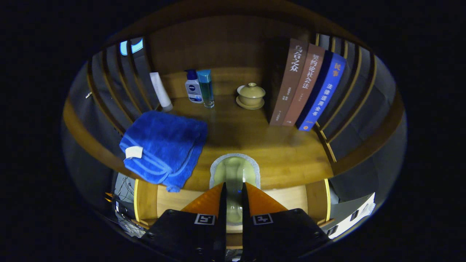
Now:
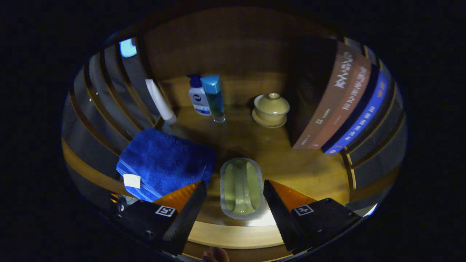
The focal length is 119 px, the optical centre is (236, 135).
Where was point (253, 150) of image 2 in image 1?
[238, 127]
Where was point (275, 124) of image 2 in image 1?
[255, 107]
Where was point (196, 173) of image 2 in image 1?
[192, 138]
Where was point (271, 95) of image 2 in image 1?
[250, 84]
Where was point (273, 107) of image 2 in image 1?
[252, 92]
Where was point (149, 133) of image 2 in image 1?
[153, 113]
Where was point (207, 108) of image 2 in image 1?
[200, 96]
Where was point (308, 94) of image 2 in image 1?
[277, 80]
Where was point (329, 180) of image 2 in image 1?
[306, 151]
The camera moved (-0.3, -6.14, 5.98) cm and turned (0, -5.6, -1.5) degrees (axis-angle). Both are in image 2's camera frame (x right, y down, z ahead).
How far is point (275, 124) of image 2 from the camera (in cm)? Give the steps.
In image 1: (255, 107)
Lens distortion: too large to triangulate
Estimated depth ≈ 26.3 cm
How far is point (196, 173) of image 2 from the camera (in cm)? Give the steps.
In image 1: (192, 138)
Lens distortion: too large to triangulate
Estimated depth ≈ 16.6 cm
